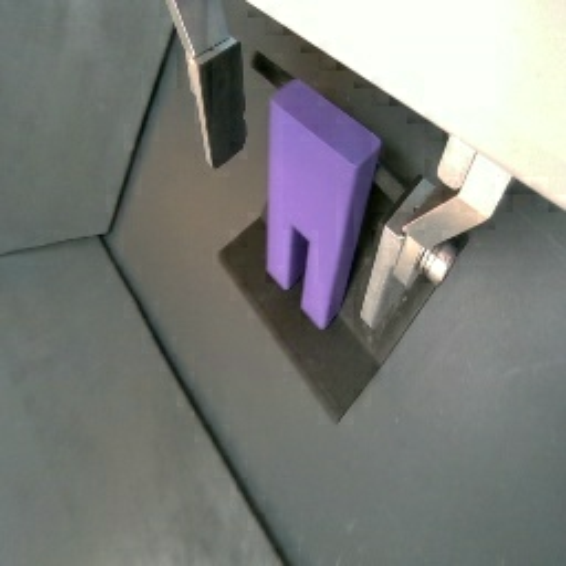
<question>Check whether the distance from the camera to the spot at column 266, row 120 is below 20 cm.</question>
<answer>No.</answer>
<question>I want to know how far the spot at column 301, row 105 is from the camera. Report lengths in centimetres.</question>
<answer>Approx. 16.1 cm.</answer>
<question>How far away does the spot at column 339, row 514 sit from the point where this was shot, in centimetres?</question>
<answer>Approx. 25.2 cm.</answer>
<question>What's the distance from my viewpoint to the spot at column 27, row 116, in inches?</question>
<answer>Approx. 12.8 in.</answer>
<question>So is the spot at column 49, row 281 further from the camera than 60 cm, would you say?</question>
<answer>No.</answer>
